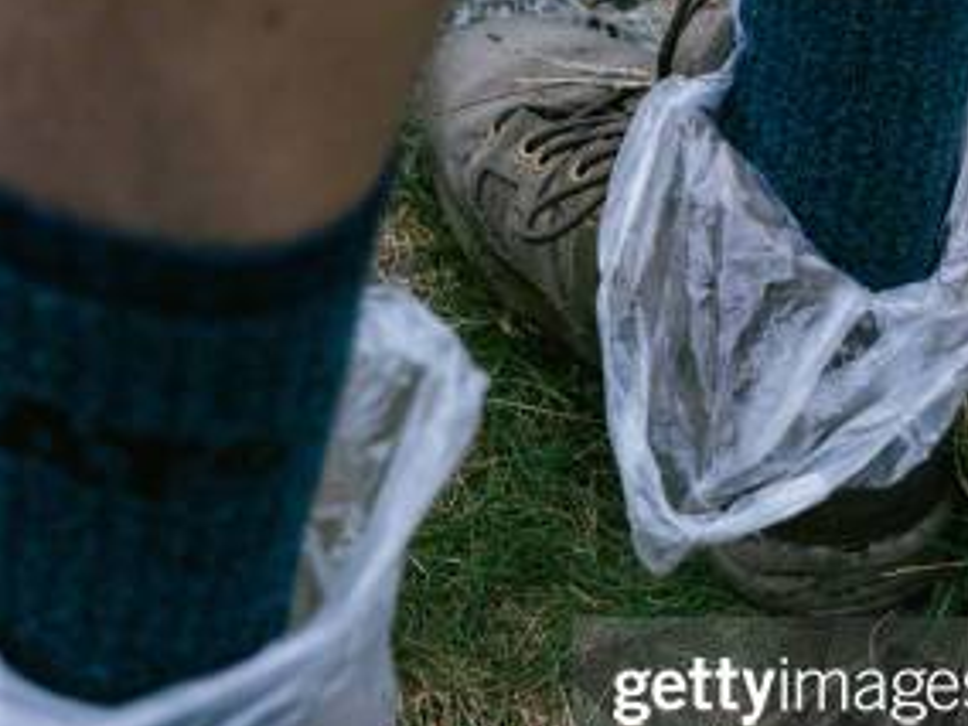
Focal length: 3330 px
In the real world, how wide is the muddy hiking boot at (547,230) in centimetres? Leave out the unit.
13.2
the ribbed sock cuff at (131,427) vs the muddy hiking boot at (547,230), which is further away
muddy hiking boot
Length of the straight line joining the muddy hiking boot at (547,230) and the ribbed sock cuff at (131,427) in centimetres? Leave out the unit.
46.2
